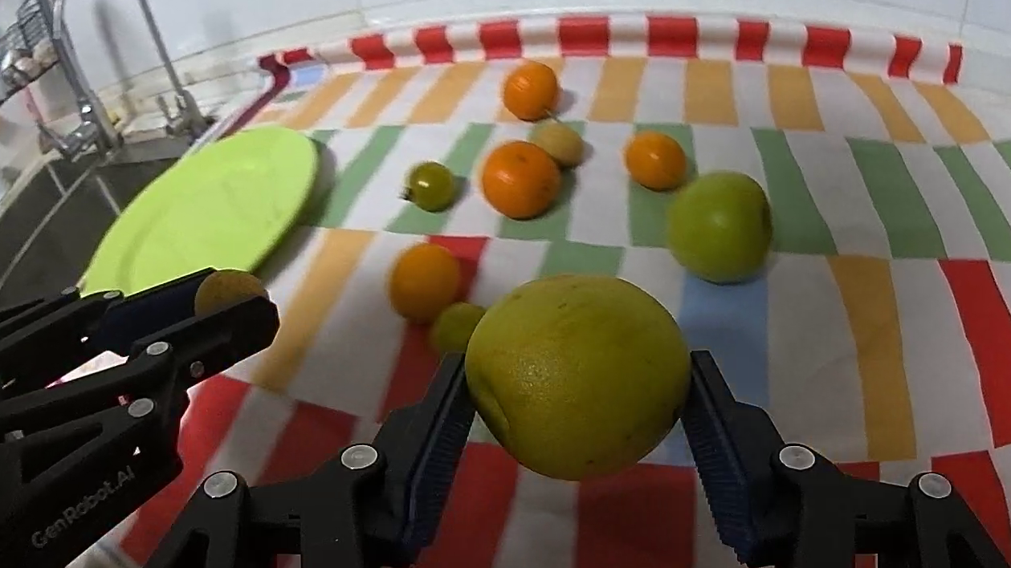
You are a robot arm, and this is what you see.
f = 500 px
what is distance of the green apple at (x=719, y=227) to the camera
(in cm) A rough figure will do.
Somewhere near 20 centimetres.
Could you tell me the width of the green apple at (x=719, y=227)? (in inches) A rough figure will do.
roughly 2 inches
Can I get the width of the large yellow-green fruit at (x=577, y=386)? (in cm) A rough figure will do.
Looks like 5 centimetres.
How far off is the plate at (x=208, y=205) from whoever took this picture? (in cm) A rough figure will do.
It's roughly 30 centimetres from the lens.
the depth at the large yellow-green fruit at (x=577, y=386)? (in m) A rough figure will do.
Depth: 0.09 metres.
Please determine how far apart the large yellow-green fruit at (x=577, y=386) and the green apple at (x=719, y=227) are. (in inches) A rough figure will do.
~5 inches
